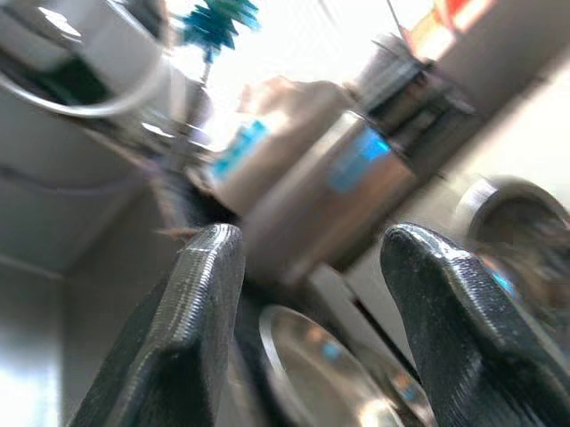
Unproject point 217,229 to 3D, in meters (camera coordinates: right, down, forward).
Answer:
(-0.019, 0.005, 0.094)

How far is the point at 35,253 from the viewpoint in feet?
1.622

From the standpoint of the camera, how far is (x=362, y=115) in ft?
1.354

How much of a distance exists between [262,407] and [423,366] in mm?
223

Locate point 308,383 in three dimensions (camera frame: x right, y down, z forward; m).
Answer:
(0.020, 0.174, 0.355)

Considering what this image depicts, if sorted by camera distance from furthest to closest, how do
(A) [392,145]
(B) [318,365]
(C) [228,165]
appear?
(C) [228,165] > (A) [392,145] > (B) [318,365]

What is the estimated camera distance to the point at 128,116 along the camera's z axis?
480 millimetres

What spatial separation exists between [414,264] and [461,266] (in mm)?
13

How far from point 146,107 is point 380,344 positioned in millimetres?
549

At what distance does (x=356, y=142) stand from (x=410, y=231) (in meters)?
0.335

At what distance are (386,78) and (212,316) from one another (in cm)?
44.9

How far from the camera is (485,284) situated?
2.54 inches

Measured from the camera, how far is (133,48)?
464 mm

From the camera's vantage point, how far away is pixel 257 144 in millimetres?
488

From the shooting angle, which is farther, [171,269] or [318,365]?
[318,365]

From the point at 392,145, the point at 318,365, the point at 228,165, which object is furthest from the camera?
the point at 228,165

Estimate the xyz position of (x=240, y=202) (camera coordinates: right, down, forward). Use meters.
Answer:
(-0.067, -0.013, 0.491)

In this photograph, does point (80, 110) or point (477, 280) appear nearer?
point (477, 280)

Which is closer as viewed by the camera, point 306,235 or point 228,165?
point 306,235

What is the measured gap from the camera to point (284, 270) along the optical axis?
0.441m

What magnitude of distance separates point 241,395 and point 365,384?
17.2cm

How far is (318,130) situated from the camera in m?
0.465

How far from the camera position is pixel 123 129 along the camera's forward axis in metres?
0.487
